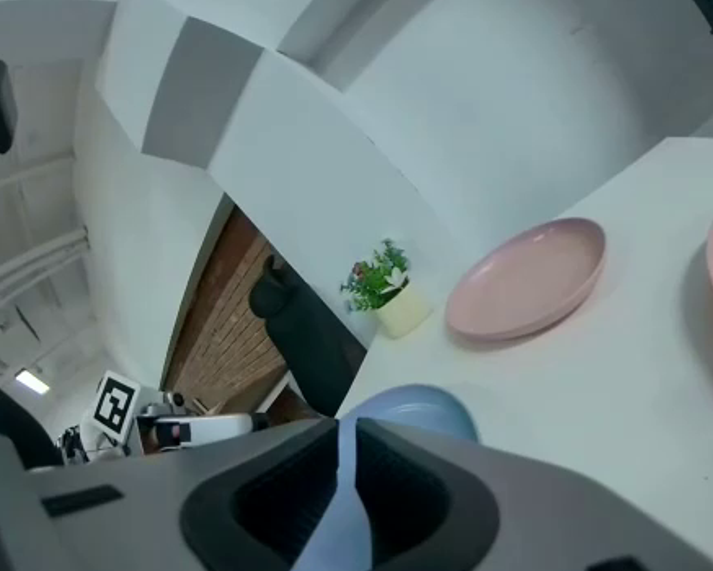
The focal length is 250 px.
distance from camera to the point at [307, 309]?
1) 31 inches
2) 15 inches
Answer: 1)
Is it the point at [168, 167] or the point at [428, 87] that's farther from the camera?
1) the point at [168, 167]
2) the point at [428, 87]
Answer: 1)
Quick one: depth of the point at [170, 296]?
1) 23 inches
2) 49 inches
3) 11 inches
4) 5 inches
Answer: 2)
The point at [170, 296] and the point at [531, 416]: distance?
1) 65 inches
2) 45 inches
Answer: 1)
